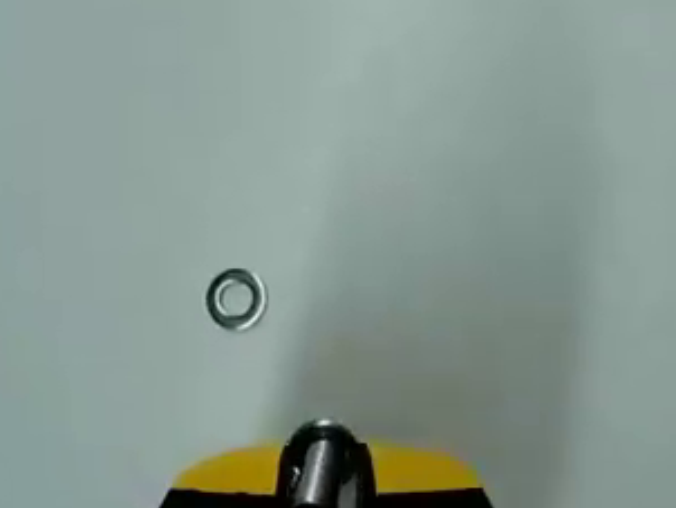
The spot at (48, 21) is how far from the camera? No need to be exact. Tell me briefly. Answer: About 185 mm.
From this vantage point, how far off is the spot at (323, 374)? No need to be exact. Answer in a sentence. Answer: The camera is 143 mm from the spot at (323, 374).
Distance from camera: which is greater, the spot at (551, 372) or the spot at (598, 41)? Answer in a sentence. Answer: That would be the spot at (598, 41).
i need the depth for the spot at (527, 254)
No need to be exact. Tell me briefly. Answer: Estimated at 147 mm.
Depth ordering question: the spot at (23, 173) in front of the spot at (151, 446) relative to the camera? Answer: No.
